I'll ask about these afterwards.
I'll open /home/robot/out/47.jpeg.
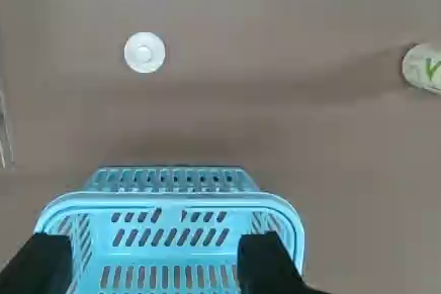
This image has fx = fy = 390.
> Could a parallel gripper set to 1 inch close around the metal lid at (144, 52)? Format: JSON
{"answer": false}
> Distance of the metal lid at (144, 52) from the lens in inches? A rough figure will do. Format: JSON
{"answer_in": 22}
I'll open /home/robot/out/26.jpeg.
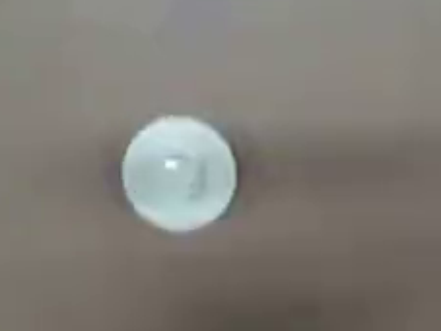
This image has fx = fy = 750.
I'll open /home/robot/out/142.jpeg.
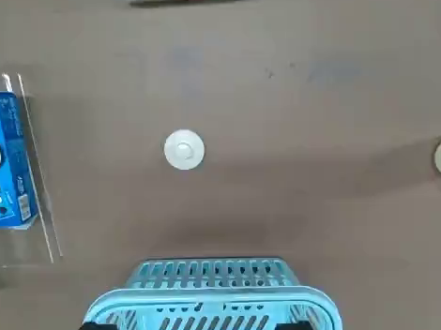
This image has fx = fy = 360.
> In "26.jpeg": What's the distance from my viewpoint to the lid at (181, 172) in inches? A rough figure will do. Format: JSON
{"answer_in": 16}
